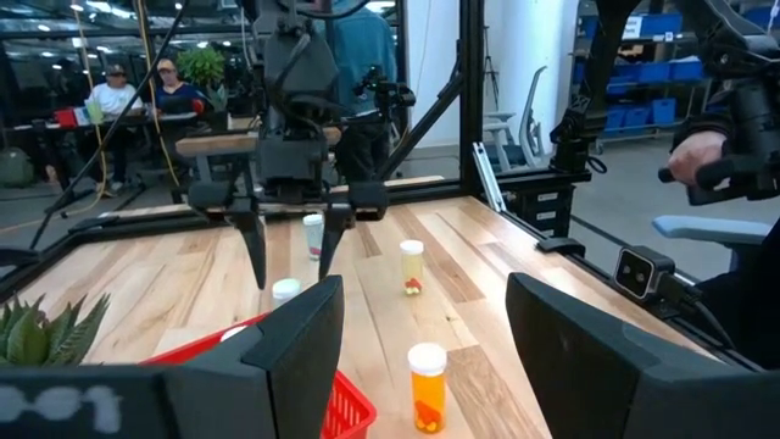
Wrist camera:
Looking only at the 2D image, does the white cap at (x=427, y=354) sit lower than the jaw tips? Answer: yes
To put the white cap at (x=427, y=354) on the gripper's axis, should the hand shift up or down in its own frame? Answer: down
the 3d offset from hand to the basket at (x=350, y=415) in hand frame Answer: left 3.8 centimeters, down 14.5 centimeters, forward 9.7 centimeters
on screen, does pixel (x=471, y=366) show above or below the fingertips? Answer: below
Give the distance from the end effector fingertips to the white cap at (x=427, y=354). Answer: 18.0 centimeters
